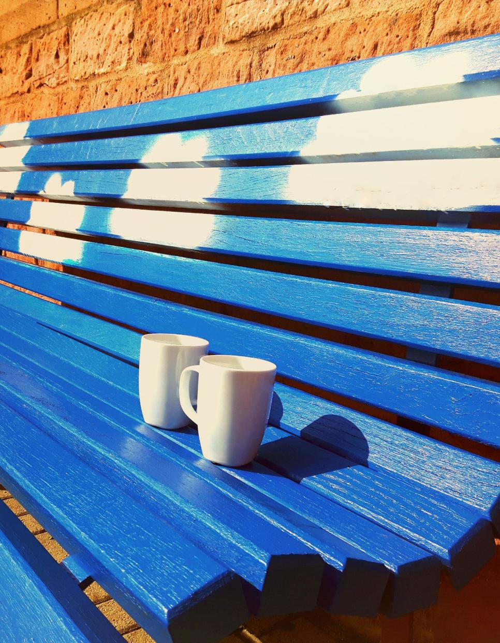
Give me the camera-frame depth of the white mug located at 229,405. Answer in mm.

Roughly 949 mm.

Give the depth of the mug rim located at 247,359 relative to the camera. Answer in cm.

102.4 cm, roughly.

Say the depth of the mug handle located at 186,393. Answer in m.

1.022 m, roughly.

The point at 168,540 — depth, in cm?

Estimated at 80.3 cm.

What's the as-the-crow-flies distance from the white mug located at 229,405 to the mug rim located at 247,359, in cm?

Close to 8.8 cm.

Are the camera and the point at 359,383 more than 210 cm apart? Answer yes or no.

no

